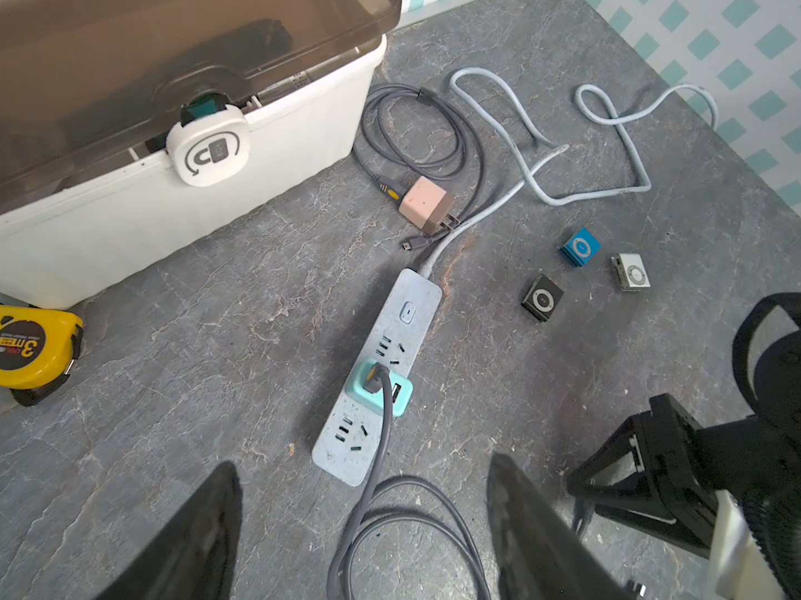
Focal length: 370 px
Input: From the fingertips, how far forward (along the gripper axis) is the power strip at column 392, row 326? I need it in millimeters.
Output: 208 millimeters
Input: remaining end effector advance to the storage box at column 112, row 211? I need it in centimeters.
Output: 16.4 centimeters
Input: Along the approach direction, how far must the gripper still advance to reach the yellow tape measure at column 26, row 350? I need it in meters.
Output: 0.155 meters
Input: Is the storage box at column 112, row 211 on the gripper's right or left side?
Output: Left
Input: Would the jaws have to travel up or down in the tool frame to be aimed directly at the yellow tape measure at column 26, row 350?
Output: Down
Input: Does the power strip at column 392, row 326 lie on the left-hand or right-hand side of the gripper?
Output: Right
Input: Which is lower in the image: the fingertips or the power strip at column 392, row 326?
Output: The fingertips
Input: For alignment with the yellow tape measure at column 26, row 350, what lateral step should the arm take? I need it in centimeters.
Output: 24.3 centimeters to the left
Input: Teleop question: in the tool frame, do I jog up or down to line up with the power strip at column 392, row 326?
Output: Down
